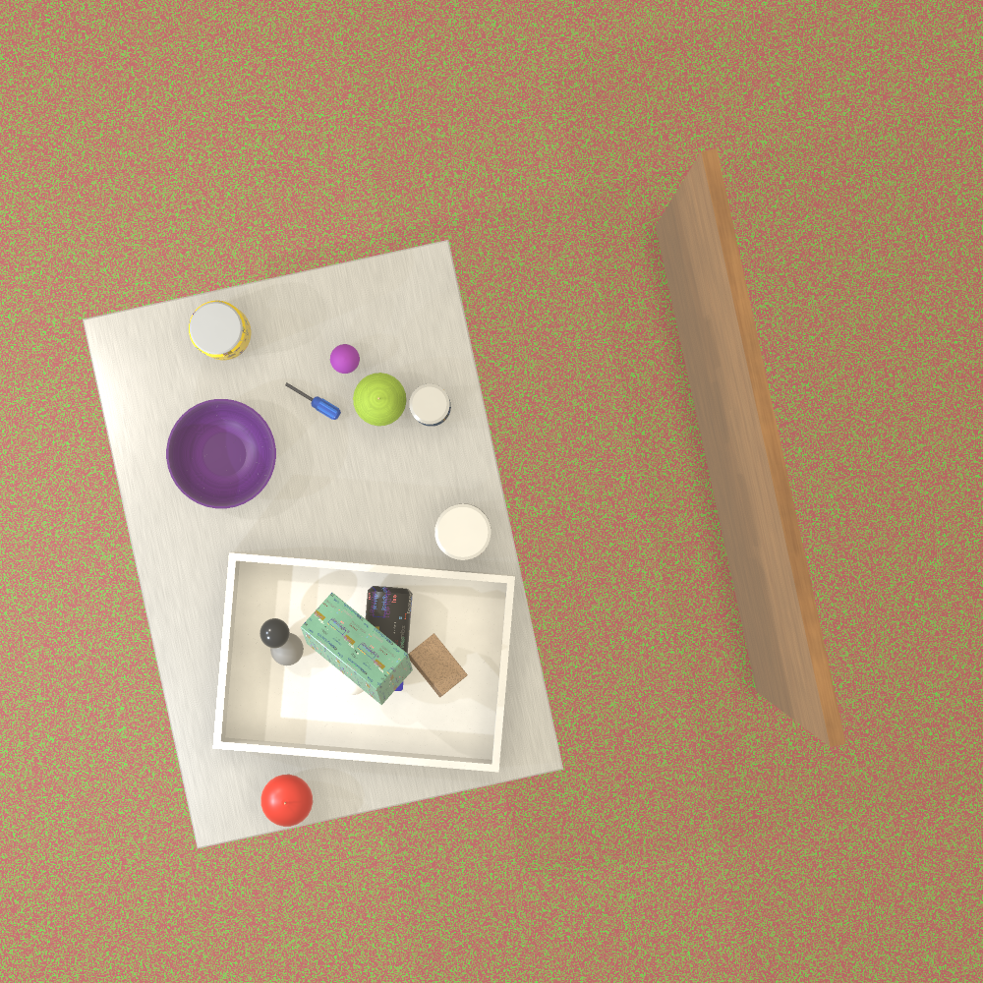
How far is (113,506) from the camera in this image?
16.897 feet

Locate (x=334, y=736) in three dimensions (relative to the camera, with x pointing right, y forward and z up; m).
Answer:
(-0.211, 4.405, -0.330)

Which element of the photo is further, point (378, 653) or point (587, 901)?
point (587, 901)

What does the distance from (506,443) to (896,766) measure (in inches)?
31.31

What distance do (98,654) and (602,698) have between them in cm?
79.5

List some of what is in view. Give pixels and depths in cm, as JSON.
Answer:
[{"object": "jar", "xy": [219, 330], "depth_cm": 427.8}, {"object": "screwdriver", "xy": [319, 404], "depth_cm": 439.1}]

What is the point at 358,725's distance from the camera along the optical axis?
440.5 centimetres

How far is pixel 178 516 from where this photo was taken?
14.461 ft

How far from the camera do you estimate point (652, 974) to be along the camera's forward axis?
16.896 ft

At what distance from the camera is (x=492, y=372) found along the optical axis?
515.0 centimetres

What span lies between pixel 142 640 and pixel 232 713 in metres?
0.775

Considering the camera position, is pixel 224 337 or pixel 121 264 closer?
pixel 224 337

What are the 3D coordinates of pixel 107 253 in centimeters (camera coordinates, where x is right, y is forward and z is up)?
(-60.4, 515.0, 37.5)

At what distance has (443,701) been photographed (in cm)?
440.5

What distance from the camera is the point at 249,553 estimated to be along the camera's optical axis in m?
4.359

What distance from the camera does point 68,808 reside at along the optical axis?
16.896ft

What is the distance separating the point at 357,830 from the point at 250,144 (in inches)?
43.01

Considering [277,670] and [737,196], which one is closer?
[277,670]
